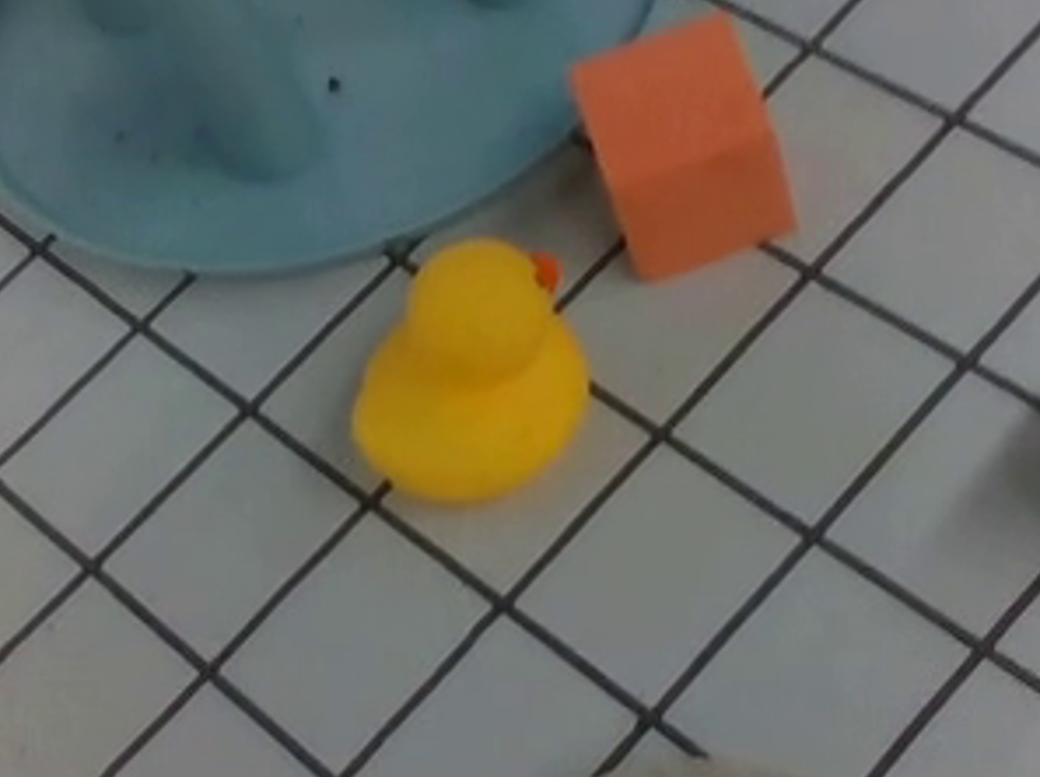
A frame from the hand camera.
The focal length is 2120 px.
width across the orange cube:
3.6 centimetres
